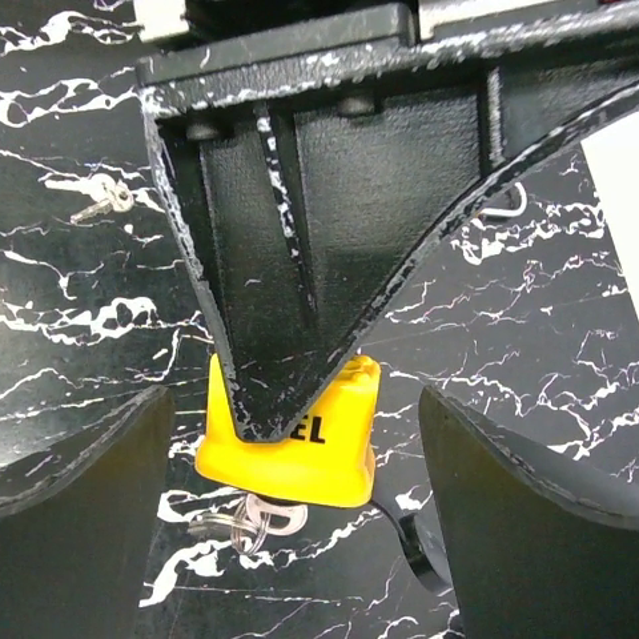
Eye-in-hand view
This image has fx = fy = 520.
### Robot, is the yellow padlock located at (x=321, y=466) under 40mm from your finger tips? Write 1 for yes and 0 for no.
1

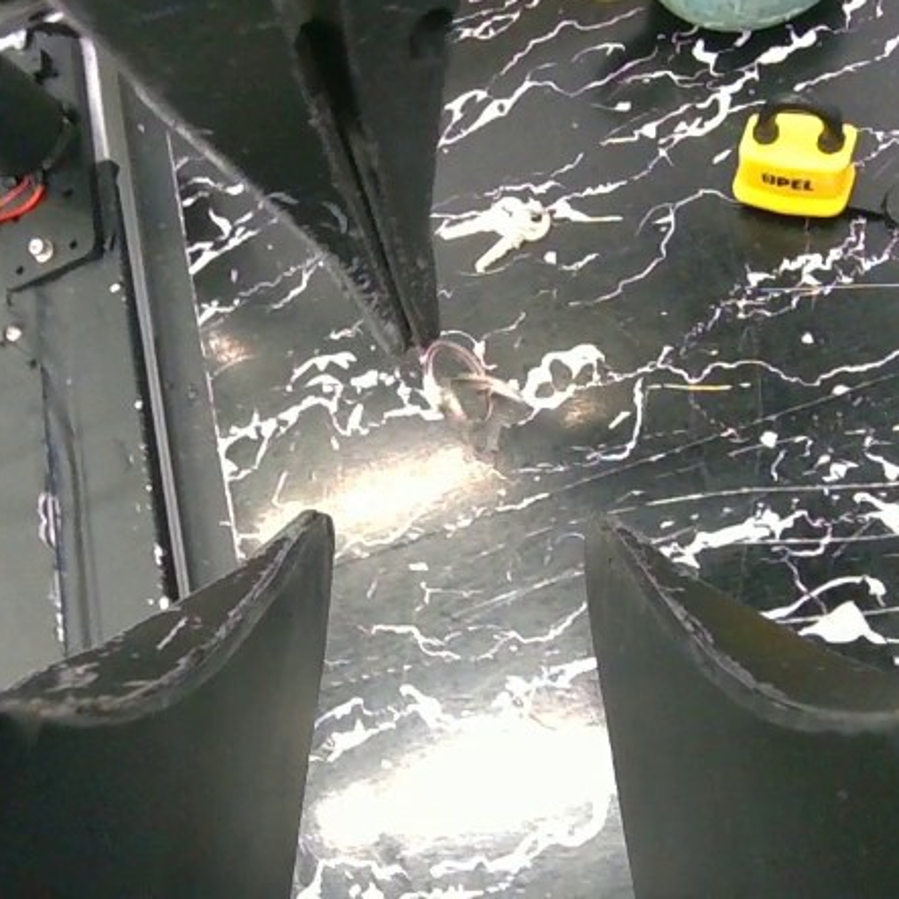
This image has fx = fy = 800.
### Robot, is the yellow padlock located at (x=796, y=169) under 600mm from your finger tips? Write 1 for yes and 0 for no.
1

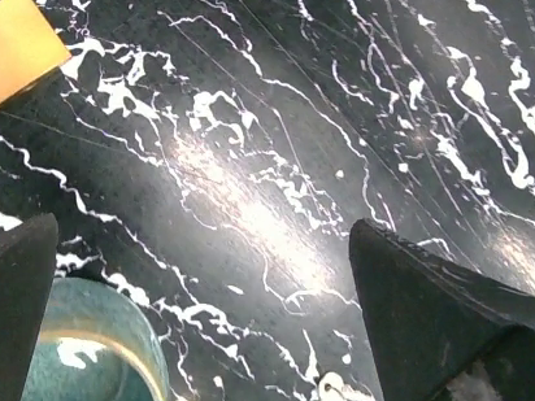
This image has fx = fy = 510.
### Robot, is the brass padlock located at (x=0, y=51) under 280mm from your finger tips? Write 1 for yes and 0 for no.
1

